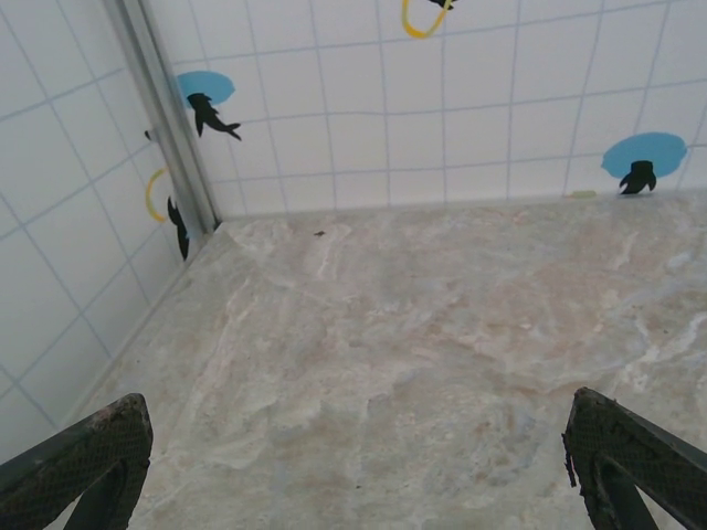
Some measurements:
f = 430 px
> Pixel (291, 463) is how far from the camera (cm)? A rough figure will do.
28 centimetres
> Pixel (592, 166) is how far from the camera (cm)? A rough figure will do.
52 centimetres
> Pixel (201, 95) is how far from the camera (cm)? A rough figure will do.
54 centimetres
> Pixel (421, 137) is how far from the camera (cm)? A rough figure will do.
53 centimetres
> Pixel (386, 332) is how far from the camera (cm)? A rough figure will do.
37 centimetres
